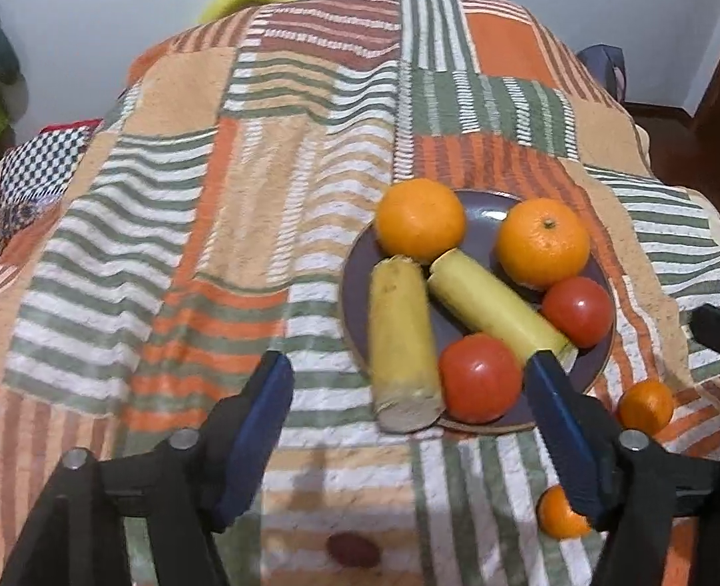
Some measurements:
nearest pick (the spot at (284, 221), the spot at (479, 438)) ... the spot at (479, 438)
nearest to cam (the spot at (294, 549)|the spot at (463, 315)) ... the spot at (294, 549)
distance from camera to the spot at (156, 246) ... 12.2 inches
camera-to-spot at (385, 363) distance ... 8.3 inches
